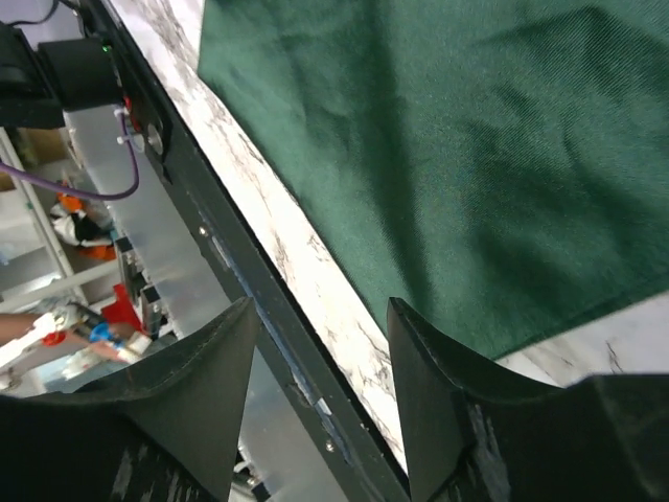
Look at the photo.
Operator: quick q: the spot at column 644, row 84 farther from cam than the spot at column 159, row 67? Reply YES or NO.
Robot: NO.
Operator: How far does the camera sit from the spot at column 21, row 281?
Robot: 197.9 cm.
Operator: What is the true 3D distance from the spot at column 21, row 281 to the spot at column 159, row 67?
Robot: 216.8 cm.
